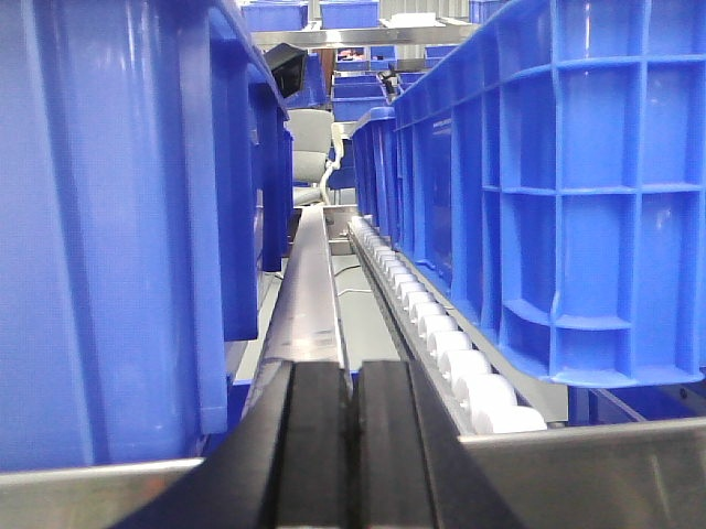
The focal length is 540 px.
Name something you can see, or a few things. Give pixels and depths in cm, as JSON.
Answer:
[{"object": "white roller track", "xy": [441, 343], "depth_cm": 35.6}, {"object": "ribbed blue crate", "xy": [574, 187], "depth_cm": 21.8}]

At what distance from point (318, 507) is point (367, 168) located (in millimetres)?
800

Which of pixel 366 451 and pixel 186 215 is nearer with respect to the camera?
pixel 366 451

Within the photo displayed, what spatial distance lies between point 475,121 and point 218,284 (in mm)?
174

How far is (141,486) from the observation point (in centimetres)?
18.6

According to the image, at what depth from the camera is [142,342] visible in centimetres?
18.5

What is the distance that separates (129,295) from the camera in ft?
0.591

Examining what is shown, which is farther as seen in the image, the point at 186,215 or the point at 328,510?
the point at 186,215

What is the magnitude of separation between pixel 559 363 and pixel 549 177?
0.260 ft

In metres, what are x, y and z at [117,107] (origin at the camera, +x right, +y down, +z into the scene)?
(-0.072, -0.043, 0.175)

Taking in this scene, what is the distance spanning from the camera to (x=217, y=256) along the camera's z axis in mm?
207

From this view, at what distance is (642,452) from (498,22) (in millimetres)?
183

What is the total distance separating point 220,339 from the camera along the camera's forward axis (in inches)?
8.49

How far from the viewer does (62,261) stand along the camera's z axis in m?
0.172

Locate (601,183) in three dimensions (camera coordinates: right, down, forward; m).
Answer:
(0.103, -0.023, 0.216)

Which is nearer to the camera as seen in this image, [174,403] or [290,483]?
[290,483]

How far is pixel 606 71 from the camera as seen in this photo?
0.206 metres

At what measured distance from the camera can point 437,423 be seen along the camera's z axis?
0.283 feet
